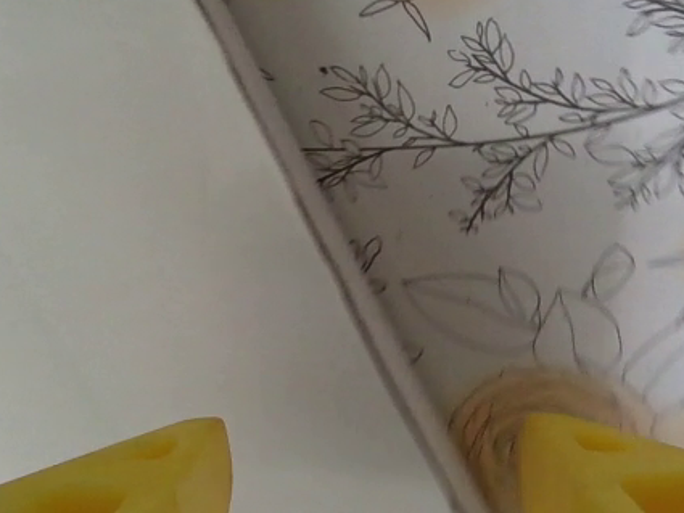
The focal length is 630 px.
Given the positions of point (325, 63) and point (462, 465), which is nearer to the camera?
point (325, 63)

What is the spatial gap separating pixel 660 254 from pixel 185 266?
3.41 inches

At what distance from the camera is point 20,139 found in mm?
121

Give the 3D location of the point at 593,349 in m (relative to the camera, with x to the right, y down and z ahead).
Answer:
(0.046, 0.017, 0.114)

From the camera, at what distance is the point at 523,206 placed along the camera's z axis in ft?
0.35

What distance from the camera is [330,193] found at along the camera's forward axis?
4.41 inches

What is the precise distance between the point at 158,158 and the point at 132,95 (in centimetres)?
1.2

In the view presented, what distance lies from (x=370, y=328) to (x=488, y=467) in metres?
0.04

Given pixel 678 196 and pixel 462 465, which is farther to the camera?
pixel 462 465

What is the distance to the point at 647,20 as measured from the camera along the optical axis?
90mm

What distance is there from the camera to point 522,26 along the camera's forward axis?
3.71 inches

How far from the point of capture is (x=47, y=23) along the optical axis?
110mm

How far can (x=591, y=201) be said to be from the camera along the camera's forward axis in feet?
0.34

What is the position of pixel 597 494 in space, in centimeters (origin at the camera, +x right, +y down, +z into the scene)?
(2.7, 2.5, 6.8)

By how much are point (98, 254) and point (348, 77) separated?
0.205ft

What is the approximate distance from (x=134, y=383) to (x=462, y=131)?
0.09 metres

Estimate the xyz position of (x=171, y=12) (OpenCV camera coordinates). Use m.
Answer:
(-0.029, -0.042, 0.105)

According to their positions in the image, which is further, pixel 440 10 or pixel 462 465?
pixel 462 465

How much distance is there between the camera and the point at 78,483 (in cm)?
7.5

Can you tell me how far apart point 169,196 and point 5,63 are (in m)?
0.04

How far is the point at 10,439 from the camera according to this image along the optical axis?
0.15m
